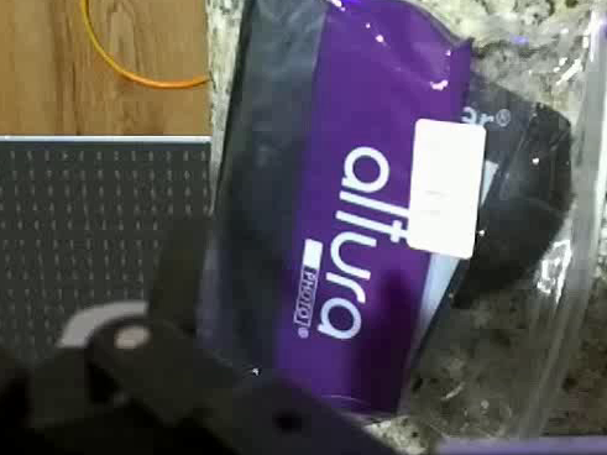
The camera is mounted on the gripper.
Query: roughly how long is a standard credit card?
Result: about 8.5 cm
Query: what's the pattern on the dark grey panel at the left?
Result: It has rows of small, light dashes all over it.
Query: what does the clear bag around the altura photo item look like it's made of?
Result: thin clear plastic
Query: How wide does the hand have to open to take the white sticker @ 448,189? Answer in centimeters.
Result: 2.6
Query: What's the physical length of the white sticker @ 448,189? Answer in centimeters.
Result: 5.1
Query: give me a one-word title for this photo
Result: Packaging
